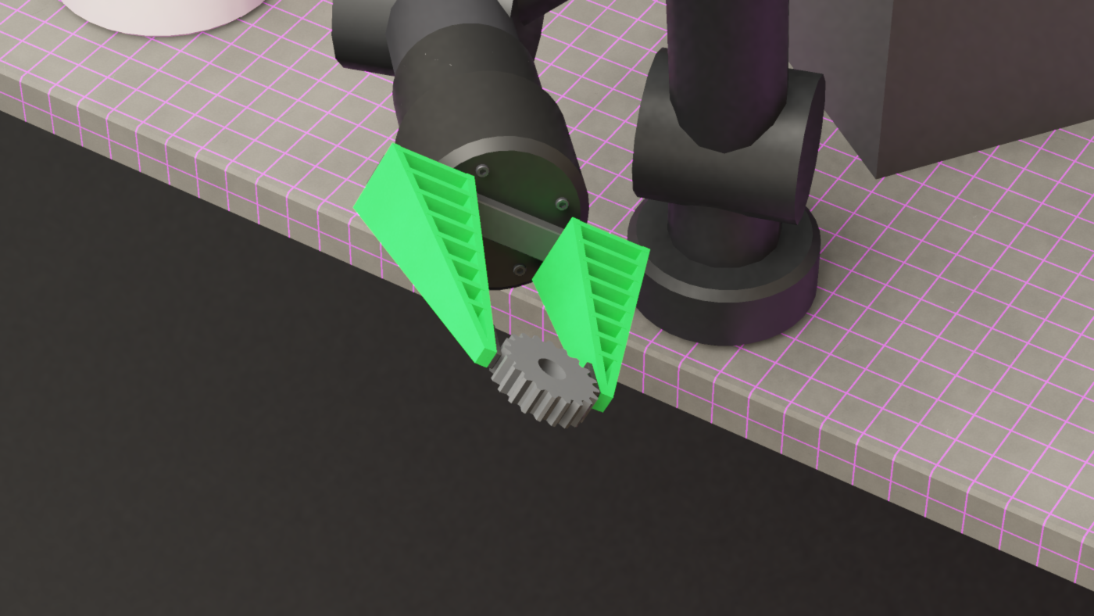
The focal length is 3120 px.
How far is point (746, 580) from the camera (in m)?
2.48
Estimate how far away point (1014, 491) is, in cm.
137.1
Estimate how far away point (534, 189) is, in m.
1.15
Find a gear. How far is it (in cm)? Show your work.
Position in the image: (545, 381)
Opposite edges: (501, 352), (589, 411)
Apparent span = √((589 - 501)² + (411 - 352)²) = 106 px
Actual span ≈ 3.6 cm
Depth = focal length · actual span / apparent span = 3120 · 3.6 / 106 = 106.0 cm
